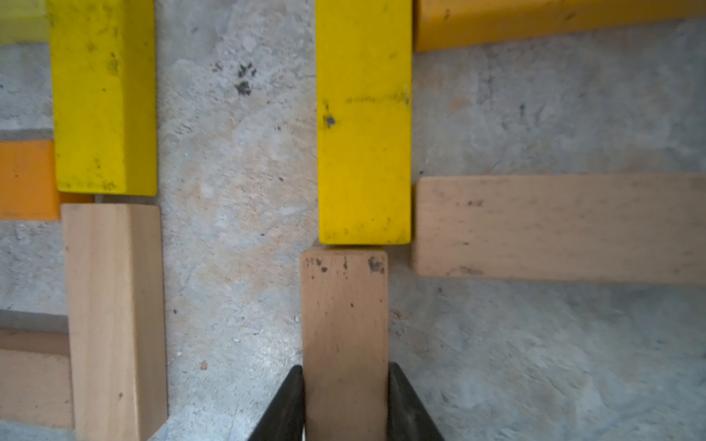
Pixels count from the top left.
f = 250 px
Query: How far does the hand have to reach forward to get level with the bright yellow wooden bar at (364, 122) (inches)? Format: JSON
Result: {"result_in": 0.9}
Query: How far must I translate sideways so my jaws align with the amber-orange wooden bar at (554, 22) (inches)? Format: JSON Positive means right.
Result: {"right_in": 2.6}
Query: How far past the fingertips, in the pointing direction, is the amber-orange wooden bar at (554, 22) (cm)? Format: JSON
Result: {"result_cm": 3.4}
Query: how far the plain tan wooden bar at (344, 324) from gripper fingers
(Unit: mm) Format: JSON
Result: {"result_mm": 27}
